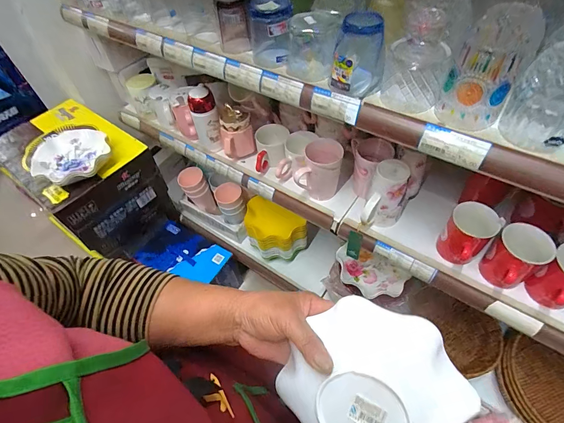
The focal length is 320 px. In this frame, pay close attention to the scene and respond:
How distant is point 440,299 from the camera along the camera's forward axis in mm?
846

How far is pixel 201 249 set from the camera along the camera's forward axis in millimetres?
1010

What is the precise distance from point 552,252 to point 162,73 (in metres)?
0.987

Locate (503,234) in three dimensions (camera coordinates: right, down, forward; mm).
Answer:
(378, 39, 545)

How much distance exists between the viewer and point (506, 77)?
1.200 feet

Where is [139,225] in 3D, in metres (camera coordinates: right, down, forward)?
(-0.460, 0.045, 1.033)

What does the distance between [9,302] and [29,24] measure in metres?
0.982

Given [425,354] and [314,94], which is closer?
[425,354]

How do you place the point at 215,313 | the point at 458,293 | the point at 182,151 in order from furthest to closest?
the point at 182,151 → the point at 458,293 → the point at 215,313

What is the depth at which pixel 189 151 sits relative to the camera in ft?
2.879

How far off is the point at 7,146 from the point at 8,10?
355 millimetres

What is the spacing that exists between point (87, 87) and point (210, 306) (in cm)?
96.2

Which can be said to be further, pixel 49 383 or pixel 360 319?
pixel 360 319

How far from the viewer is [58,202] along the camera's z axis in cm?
75.2

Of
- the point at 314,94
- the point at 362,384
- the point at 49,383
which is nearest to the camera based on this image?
the point at 49,383

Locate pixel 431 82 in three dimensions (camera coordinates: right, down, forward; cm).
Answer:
(19.2, -16.6, 41.1)

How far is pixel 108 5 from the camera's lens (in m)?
0.704

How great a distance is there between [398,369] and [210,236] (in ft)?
2.879

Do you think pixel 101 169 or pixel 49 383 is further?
pixel 101 169

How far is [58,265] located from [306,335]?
0.276 m

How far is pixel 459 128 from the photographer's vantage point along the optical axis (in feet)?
1.359

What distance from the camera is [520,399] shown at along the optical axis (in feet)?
2.136

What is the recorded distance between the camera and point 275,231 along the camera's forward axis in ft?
2.946
